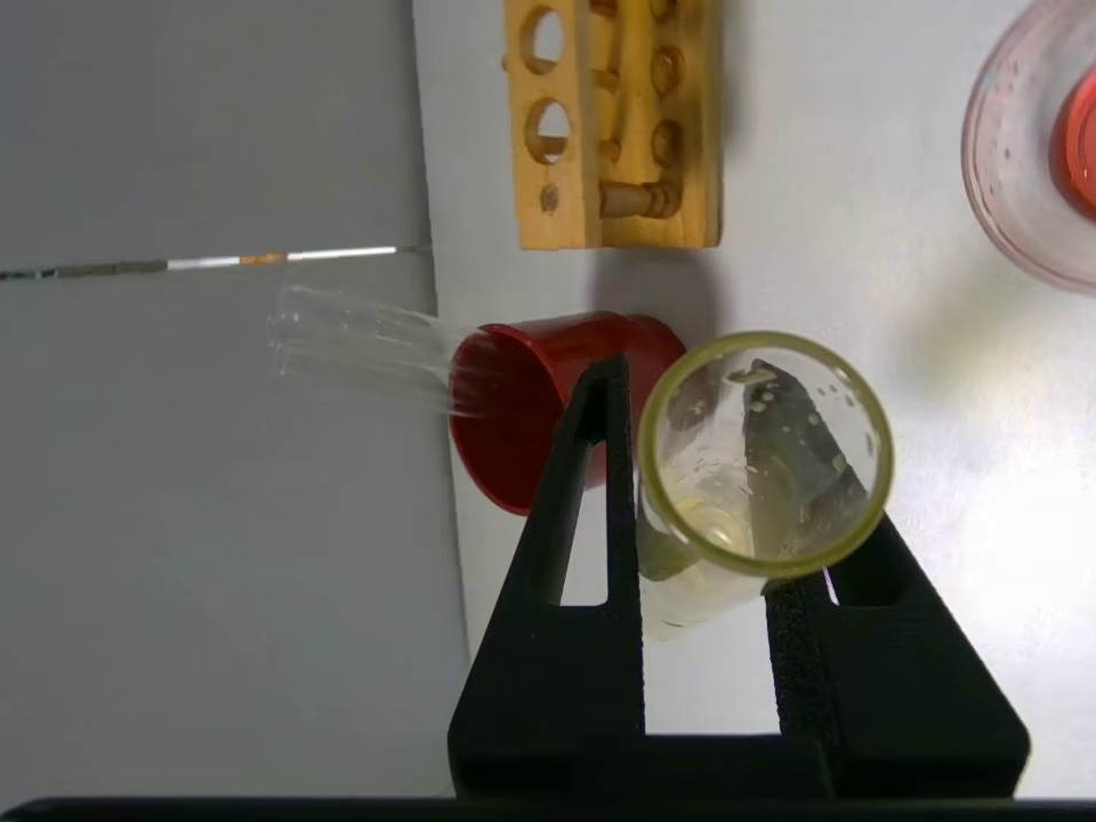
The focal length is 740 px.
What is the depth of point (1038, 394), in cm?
25.6
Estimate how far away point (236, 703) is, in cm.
42.7
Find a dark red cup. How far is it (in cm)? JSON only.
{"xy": [517, 409], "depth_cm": 35.0}
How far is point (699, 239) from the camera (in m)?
0.319
